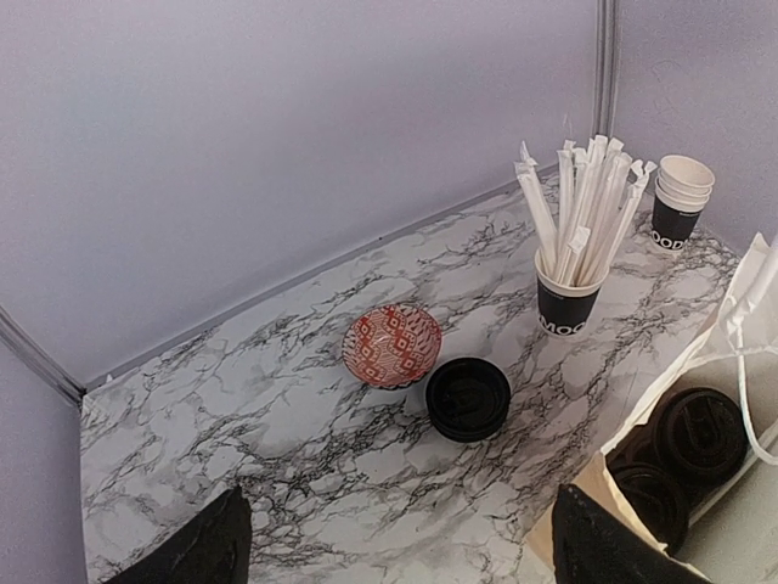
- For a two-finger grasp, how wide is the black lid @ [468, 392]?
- 86mm
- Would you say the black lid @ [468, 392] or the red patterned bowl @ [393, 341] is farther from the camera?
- the red patterned bowl
